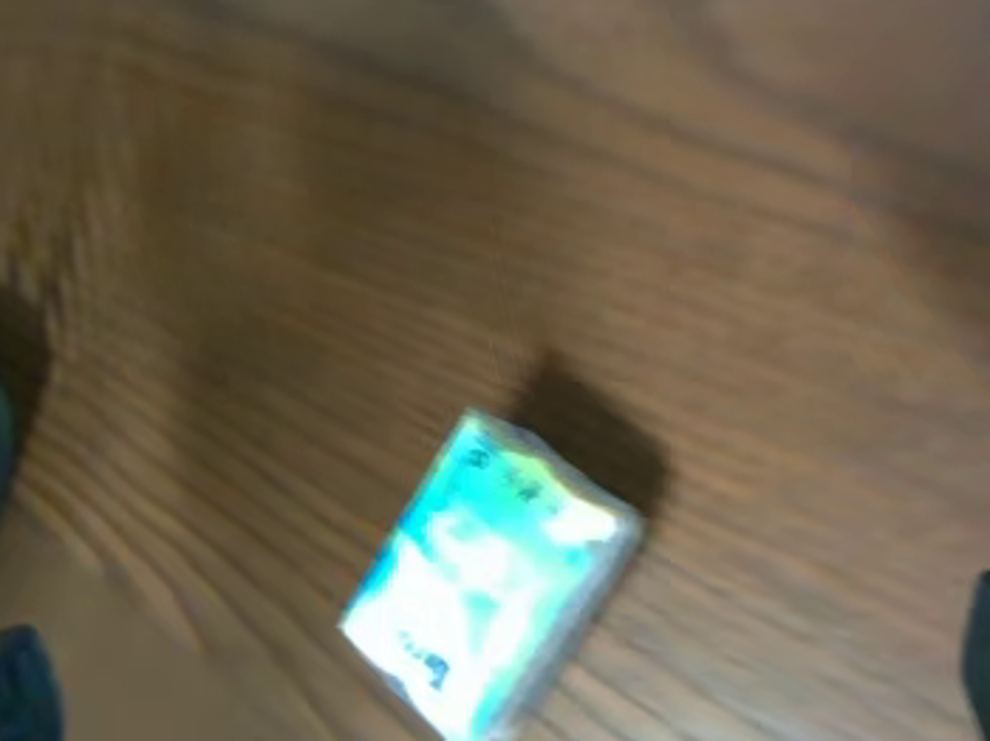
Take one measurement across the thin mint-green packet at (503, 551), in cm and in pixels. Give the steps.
Real size ~ 7.7 cm
Opposite edges: (408, 703), (560, 461)
Size in pixels = sqrt((560 - 408)**2 + (703 - 461)**2) = 286 px
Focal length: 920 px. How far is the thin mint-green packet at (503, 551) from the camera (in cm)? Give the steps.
Depth = focal length * real size / size in pixels = 920 * 7.7 / 286 = 24.8 cm
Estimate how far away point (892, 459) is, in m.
0.219
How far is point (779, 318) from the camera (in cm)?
23.9
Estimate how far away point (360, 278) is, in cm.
31.6
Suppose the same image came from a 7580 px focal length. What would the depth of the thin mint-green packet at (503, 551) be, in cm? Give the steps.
Depth = focal length * real size / size in pixels = 7580 * 7.7 / 286 = 204.1 cm
